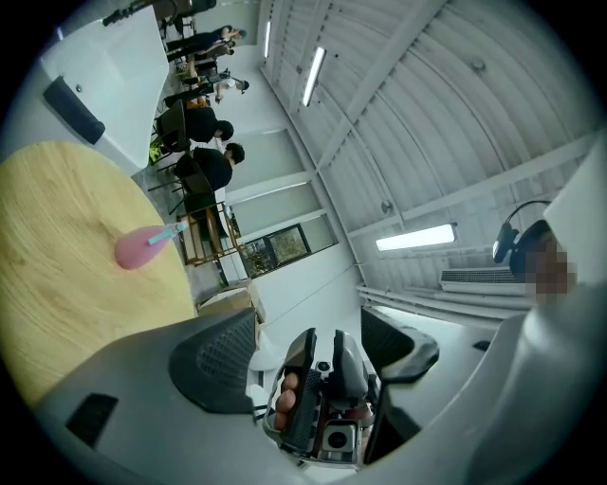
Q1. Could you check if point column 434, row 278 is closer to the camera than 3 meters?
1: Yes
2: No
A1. 1

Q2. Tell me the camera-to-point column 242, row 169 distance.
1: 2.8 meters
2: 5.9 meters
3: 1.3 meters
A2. 1

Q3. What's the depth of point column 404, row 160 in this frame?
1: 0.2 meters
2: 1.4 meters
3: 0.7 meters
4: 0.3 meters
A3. 2

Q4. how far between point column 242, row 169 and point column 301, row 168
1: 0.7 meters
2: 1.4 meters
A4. 2

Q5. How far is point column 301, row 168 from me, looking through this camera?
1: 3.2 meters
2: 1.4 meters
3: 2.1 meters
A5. 1

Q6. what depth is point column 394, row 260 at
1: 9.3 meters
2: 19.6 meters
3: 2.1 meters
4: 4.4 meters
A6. 3

